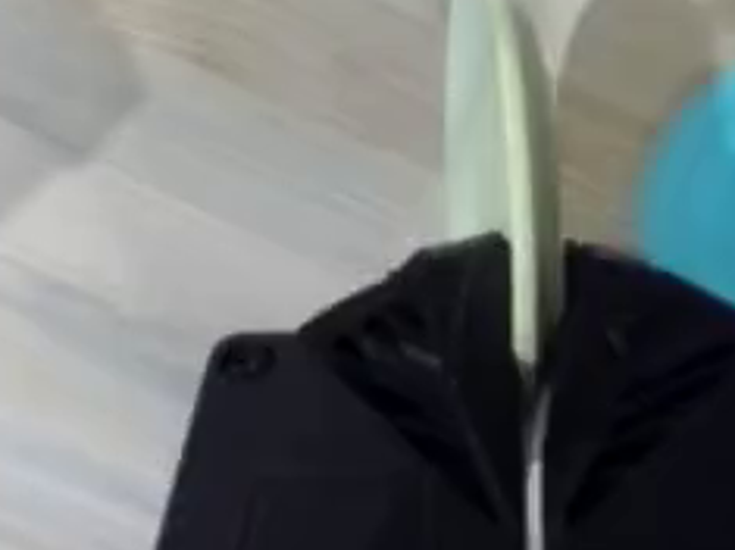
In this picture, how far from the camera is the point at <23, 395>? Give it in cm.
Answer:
44.4cm
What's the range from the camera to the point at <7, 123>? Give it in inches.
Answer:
16.7in
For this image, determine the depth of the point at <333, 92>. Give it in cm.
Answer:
38.6cm
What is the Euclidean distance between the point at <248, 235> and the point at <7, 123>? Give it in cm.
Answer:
9.7cm
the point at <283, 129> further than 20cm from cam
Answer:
yep
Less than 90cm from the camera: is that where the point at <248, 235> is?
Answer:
yep
